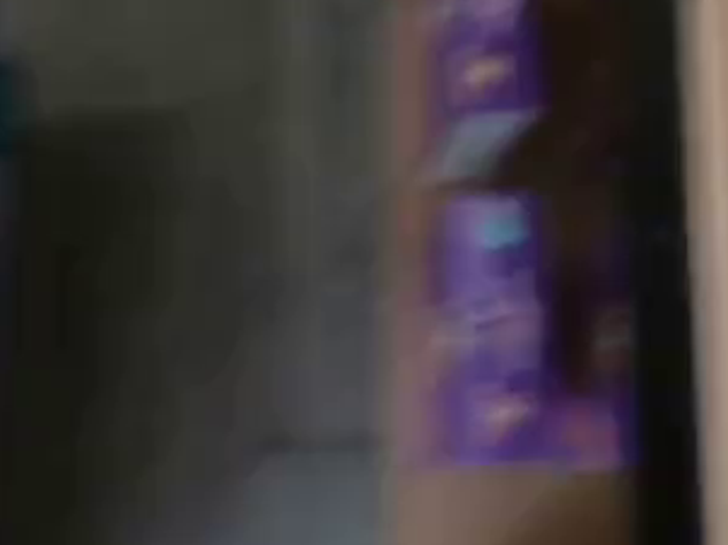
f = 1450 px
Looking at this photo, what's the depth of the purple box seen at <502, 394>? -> 0.754 metres
